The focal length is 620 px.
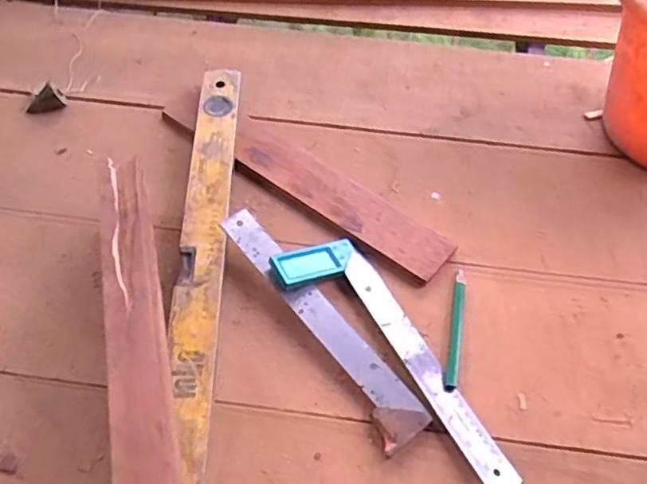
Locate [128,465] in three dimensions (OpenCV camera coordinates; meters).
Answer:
(-0.144, 0.166, 0.461)

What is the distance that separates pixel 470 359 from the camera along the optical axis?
62.9 centimetres

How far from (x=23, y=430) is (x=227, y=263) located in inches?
9.98

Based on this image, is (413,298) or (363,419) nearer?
(363,419)

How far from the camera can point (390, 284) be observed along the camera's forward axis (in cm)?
67.5

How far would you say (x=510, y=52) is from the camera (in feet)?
3.04

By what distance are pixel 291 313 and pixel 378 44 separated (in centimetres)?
45.3

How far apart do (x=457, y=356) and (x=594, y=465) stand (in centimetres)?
15.5

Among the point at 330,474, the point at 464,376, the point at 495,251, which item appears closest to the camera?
the point at 330,474

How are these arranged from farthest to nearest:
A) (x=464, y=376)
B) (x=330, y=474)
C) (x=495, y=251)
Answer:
(x=495, y=251) → (x=464, y=376) → (x=330, y=474)

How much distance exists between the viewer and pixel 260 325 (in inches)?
25.38

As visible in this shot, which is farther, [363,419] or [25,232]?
[25,232]

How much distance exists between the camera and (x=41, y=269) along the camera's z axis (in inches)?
26.86

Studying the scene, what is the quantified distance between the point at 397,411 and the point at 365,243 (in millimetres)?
199

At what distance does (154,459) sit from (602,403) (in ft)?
1.39

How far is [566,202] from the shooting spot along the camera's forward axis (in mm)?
745

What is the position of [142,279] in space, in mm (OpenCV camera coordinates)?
(-167, 35, 573)

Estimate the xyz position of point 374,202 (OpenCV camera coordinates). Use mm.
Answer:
(60, -46, 729)

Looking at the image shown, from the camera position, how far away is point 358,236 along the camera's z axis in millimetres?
705

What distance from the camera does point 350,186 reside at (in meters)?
0.74

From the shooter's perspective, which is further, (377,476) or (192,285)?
(192,285)

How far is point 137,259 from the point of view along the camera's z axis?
1.925ft

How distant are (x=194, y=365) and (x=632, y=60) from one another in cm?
58.8
